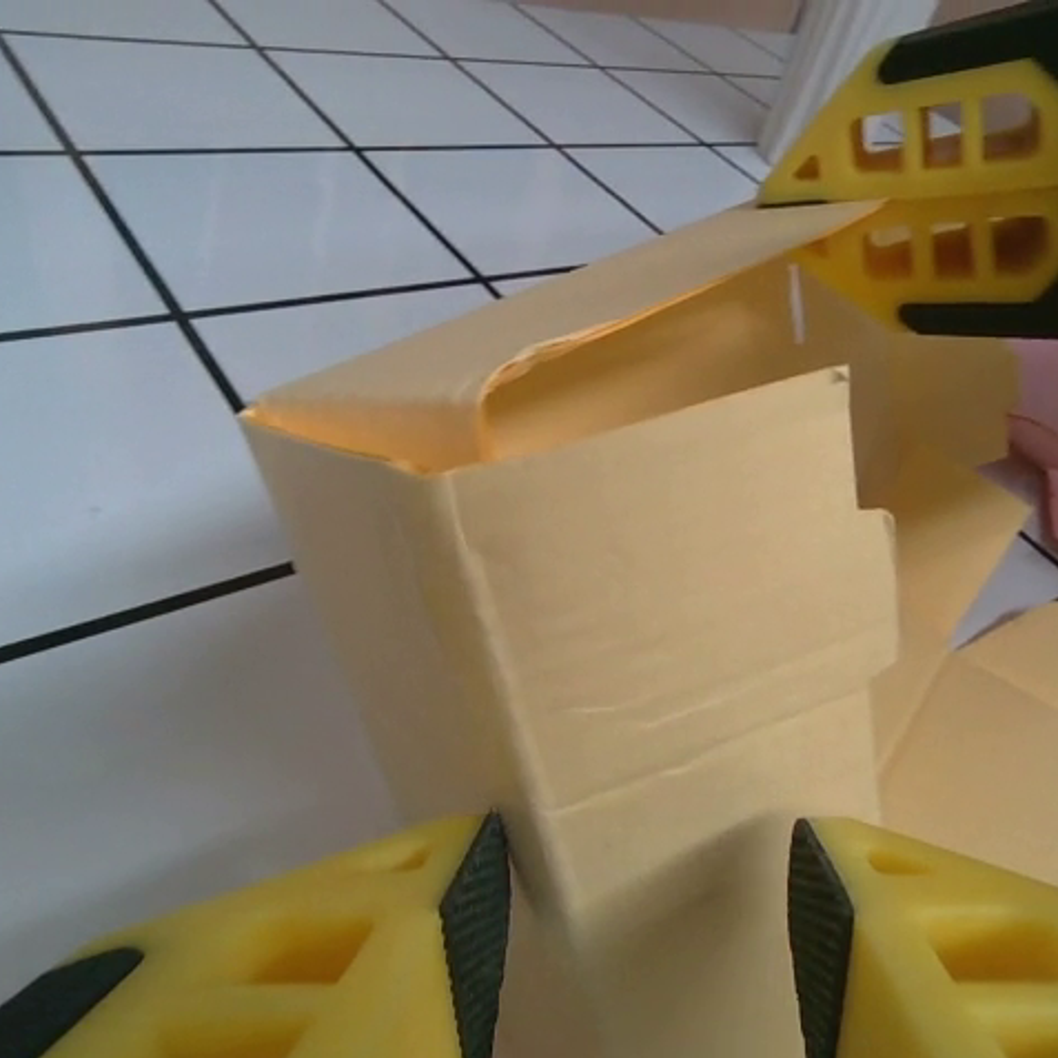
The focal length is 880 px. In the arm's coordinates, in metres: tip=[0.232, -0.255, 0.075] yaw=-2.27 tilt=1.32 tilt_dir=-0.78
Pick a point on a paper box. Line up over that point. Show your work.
Paper box: at (664, 577)
Going straight down, the gripper lands at: (650, 856)
Gap right in the picture ≈ -0.008 m
Gap up in the picture ≈ 0.011 m
Picture right, in the arm's axes = (cos(yaw), sin(yaw)) = (cos(-2.27), sin(-2.27)) = (-0.644, -0.765)
Picture up, in the arm's axes = (-sin(yaw), cos(yaw)) = (0.765, -0.644)
Move = gap right * picture right + gap up * picture up = -0.008 * (-0.644, -0.765) + 0.011 * (0.765, -0.644) = (0.014, -0.001) m
New position = tip + move = (0.232, -0.255) + (0.014, -0.001) = (0.246, -0.256) m
Distance to move = sqrt(0.014^2 + (-0.001)^2) = 0.014 m
Already lined up (within 0.02 m)? 0.014 < 0.02, so yes
